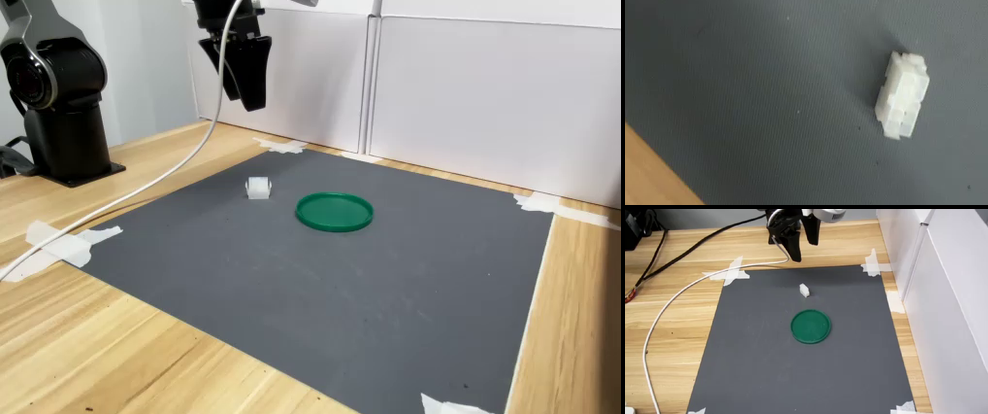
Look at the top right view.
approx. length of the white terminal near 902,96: 3.0 centimetres
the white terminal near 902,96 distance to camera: 19.7 centimetres
